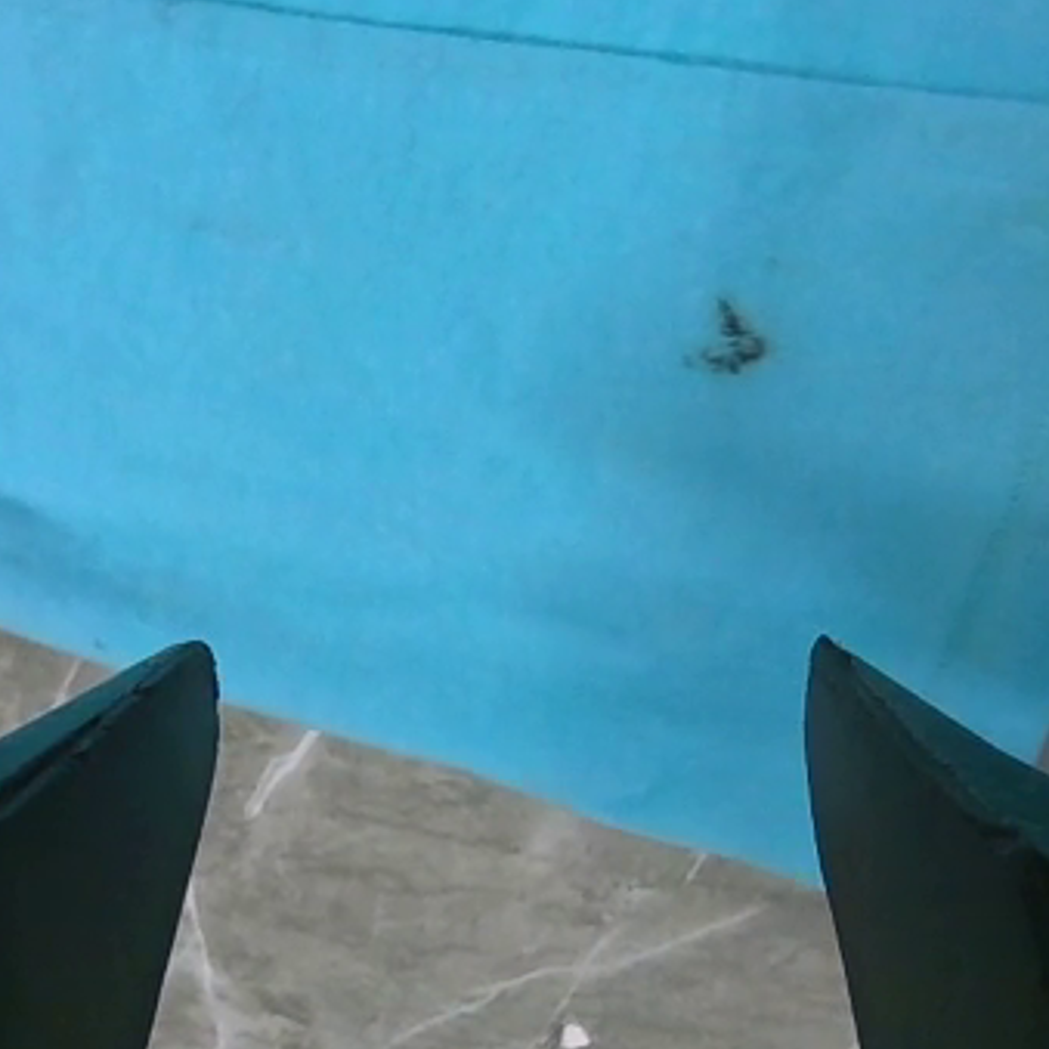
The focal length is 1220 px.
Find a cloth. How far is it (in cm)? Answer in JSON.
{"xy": [499, 391], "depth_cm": 21.2}
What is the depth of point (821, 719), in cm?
13.9
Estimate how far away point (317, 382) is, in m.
0.221
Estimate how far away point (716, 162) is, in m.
0.189
